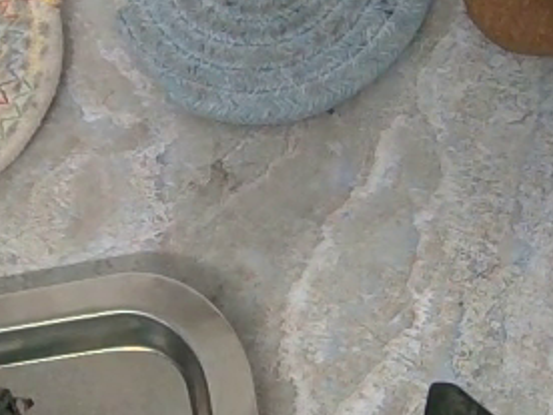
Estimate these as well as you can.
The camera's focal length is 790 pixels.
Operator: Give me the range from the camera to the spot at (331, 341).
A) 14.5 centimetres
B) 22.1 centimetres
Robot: B
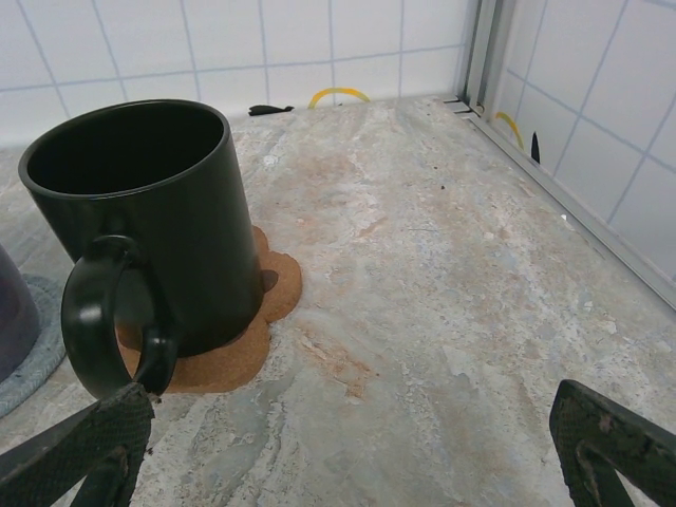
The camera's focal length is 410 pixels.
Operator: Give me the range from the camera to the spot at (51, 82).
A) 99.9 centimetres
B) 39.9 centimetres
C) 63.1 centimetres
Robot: B
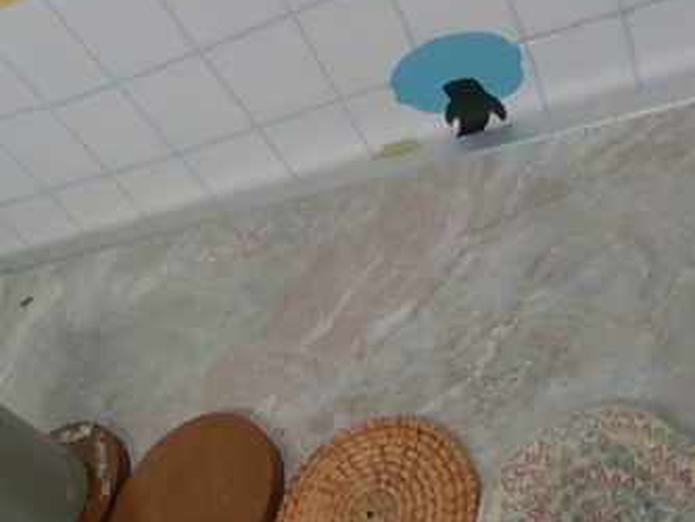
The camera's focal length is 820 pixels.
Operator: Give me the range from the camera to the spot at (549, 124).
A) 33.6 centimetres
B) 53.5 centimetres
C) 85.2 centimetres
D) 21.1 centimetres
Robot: B
